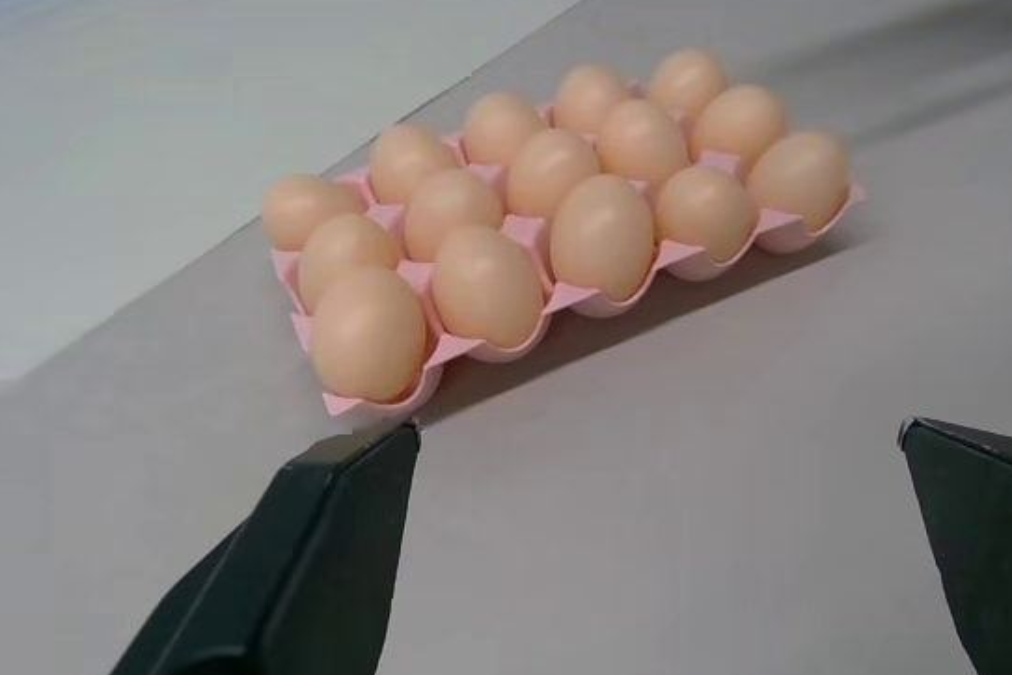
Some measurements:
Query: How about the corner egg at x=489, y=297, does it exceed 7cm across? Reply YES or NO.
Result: NO.
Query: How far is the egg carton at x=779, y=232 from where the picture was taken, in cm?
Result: 28.8cm.
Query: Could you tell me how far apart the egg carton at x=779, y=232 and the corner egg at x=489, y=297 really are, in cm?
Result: 11.9cm.
